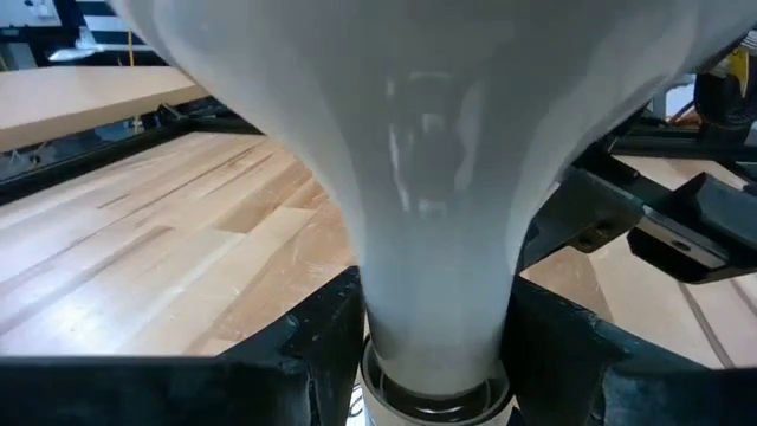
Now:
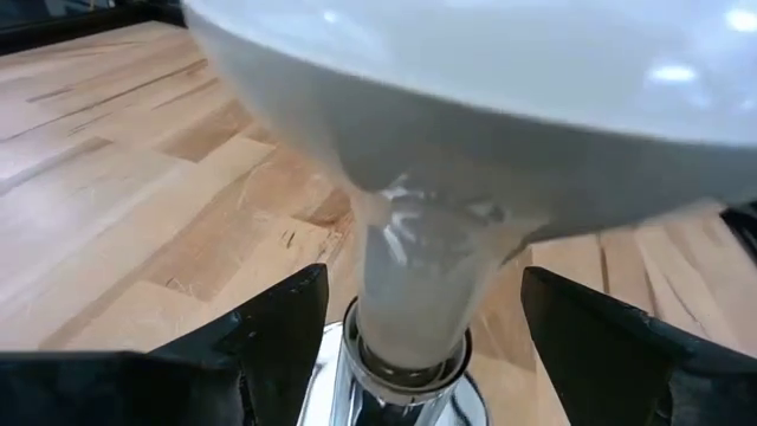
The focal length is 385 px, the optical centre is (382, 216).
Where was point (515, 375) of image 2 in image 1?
hidden
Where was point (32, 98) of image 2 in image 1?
[100, 205]
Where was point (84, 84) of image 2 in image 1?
[143, 187]
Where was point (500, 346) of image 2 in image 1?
hidden
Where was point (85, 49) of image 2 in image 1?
[140, 161]
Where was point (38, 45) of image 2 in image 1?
[103, 165]
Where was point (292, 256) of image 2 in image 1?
hidden
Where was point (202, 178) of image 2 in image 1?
[256, 245]
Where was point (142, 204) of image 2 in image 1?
[205, 273]
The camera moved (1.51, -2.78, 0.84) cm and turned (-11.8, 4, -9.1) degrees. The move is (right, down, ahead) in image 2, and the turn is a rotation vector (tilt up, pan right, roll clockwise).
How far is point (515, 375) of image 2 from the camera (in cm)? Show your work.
Match in image 1: hidden, so can't triangulate
Depth by eye ≈ 20.0 cm
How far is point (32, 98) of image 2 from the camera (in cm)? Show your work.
Match in image 1: (100, 205)
Lens distortion: small
With the camera's turn undone = (100, 205) rotated by (11.8, -4, 9.1) degrees = (56, 69)
Parallax in y = 69 − 98 = -29 px
Pixels from centre = 69 − 216 = -147 px
Depth = (focal length × move down − pixels from centre × move ahead) ÷ parallax = (385 × (-2.78) − (-147) × 0.84) ÷ (-29) = (-1070.3 − (-123.48)) ÷ (-29) = -946.82 ÷ (-29) = 32.6 cm
